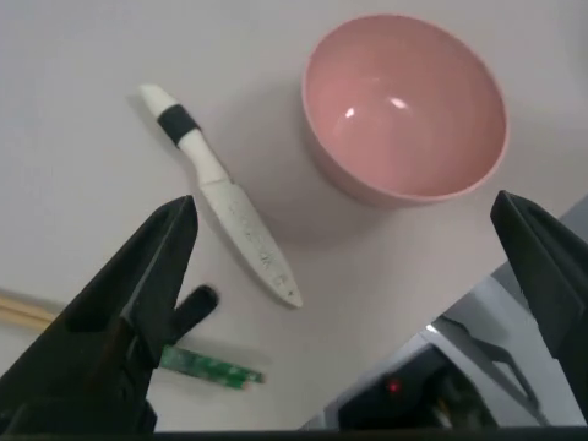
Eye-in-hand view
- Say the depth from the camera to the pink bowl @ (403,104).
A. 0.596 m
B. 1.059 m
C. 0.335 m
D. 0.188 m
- C
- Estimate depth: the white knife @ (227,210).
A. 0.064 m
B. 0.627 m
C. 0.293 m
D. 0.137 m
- C
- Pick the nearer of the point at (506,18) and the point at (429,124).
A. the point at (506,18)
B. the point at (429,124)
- B
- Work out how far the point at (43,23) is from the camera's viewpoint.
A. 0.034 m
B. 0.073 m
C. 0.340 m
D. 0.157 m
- C
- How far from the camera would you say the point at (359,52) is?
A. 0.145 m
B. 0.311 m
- B
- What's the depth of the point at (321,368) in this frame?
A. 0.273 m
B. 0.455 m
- A
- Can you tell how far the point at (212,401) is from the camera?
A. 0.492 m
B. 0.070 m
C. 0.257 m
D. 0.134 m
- C
